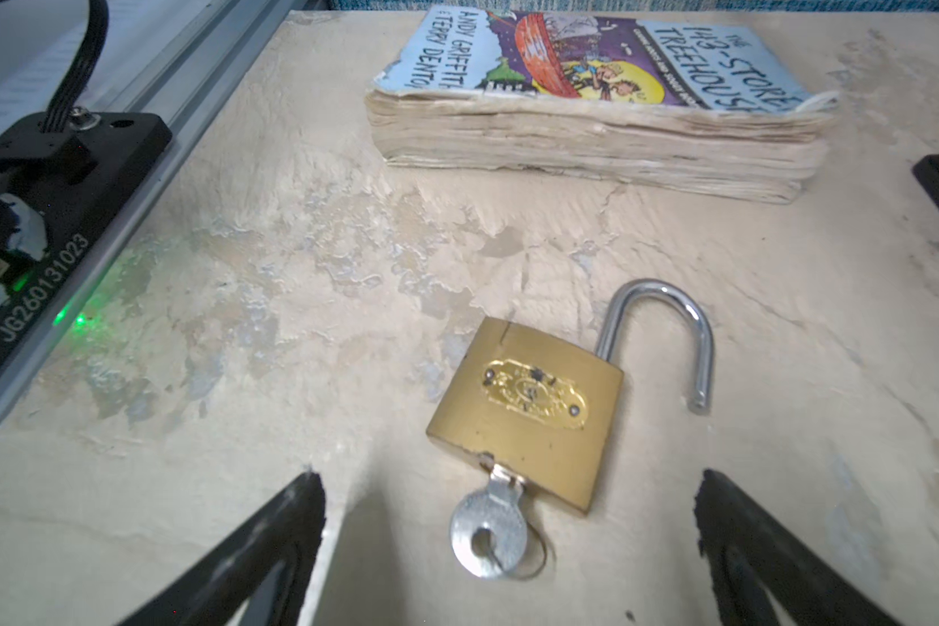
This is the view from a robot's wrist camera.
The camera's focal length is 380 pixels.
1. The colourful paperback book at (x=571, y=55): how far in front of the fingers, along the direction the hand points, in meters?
Roughly 0.167 m.
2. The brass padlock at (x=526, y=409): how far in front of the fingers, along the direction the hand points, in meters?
Roughly 0.019 m.
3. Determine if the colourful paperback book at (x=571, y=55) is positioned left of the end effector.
No.
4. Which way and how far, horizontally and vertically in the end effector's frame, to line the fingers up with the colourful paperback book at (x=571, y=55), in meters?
Right 0.034 m, up 0.096 m.
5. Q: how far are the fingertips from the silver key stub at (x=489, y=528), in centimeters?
Roughly 1.6 cm.
